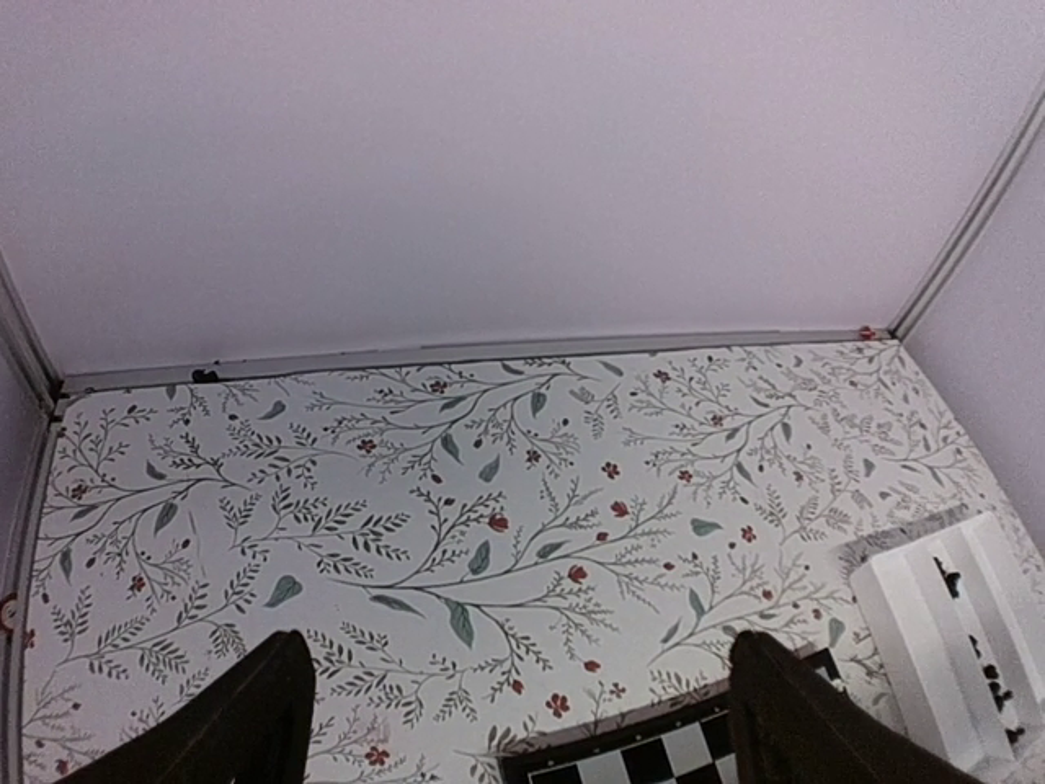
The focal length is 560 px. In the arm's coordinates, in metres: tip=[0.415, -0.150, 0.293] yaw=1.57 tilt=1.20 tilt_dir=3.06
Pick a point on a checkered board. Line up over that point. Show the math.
Checkered board: at (683, 747)
Where the gripper would land: (429, 763)
Error right in the picture ~ 0.170 m
Error up in the picture ~ 0.008 m
Picture right, in the arm's axes = (cos(yaw), sin(yaw)) = (cos(1.57), sin(1.57)) = (0.001, 1.000)
Picture up, in the arm's axes = (-sin(yaw), cos(yaw)) = (-1.000, 0.001)
Move = error right * picture right + error up * picture up = 0.170 * (0.001, 1.000) + 0.008 * (-1.000, 0.001) = (-0.008, 0.170) m
Goal = tip + move = (0.415, -0.150) + (-0.008, 0.170) = (0.407, 0.020) m
Length of the move = sqrt((-0.008)**2 + 0.170**2) = 0.170 m
Lined up before the move (within 0.02 m)? 0.170 >= 0.02, so no
